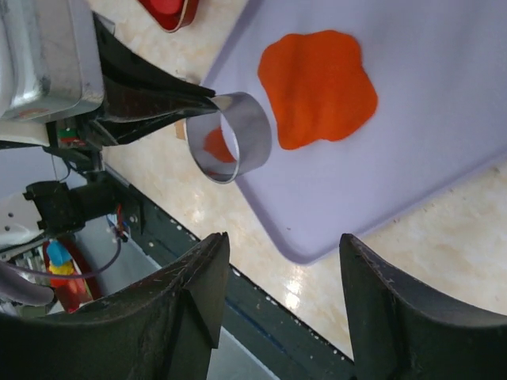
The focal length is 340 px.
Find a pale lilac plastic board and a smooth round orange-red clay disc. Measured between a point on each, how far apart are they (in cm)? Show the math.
Pale lilac plastic board: at (488, 69), depth ≈ 20.6 cm
Smooth round orange-red clay disc: at (315, 82), depth ≈ 28.3 cm
Difference in the image plane ≈ 10.1 cm
Depth difference = 28.3 - 20.6 = 7.7 cm
Straight-line distance = √(difference in the image plane² + depth difference²) = √(10.1² + 7.7²) = 12.7 cm
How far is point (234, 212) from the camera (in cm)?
41.8
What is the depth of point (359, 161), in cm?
28.2
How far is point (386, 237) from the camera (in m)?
0.291
